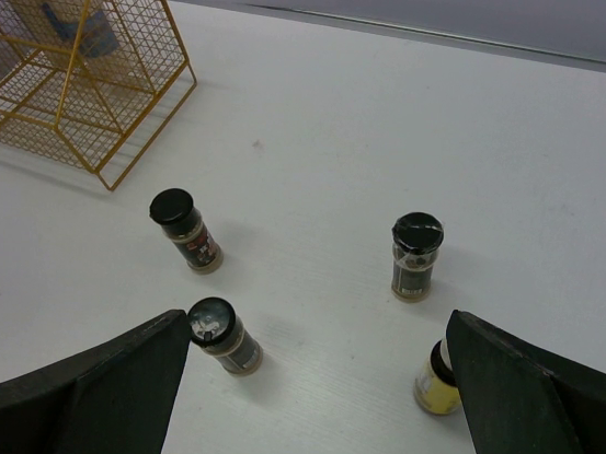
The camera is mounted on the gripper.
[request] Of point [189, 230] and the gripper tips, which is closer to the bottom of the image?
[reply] the gripper tips
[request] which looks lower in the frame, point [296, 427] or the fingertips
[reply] point [296, 427]
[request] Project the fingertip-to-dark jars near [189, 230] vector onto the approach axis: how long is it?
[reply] approx. 20.3 cm
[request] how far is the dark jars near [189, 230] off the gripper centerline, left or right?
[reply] 12.0 cm left
